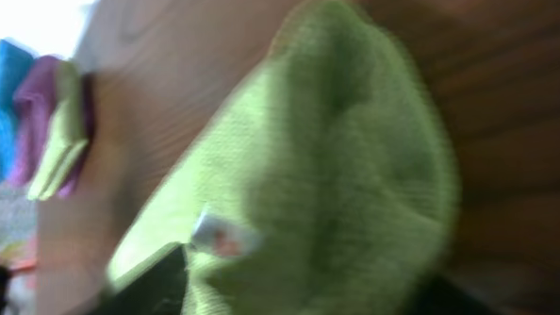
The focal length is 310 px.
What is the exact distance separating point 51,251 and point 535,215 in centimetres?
75.5

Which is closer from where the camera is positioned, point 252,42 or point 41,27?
point 252,42

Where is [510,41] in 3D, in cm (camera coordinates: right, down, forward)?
(5.6, -2.8, 7.3)

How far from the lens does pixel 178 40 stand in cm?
21.0

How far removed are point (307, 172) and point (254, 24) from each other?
93 mm

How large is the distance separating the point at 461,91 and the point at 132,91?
27.1 centimetres

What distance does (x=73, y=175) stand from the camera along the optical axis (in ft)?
1.376

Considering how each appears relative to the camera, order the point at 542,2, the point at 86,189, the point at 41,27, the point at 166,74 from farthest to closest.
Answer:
the point at 41,27 > the point at 86,189 > the point at 166,74 > the point at 542,2

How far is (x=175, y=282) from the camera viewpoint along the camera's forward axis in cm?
8.1

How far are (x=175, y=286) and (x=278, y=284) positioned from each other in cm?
2.7

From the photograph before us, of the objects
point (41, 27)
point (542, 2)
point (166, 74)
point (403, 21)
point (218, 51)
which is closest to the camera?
point (542, 2)

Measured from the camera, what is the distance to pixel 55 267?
556 millimetres

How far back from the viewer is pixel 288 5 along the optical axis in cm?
13.0

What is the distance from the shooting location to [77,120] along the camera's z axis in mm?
367

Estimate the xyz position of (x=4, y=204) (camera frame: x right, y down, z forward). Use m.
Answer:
(-0.832, 0.141, 0.914)

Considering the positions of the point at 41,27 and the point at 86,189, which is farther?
the point at 41,27

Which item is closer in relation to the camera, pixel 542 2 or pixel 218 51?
pixel 542 2

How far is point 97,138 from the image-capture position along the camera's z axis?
1.191 feet

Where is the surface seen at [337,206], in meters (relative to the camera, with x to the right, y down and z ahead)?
(0.016, 0.013, 0.085)

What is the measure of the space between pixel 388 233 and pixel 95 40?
0.454 meters

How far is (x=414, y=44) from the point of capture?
9.0 cm

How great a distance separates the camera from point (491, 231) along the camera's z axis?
0.247 ft
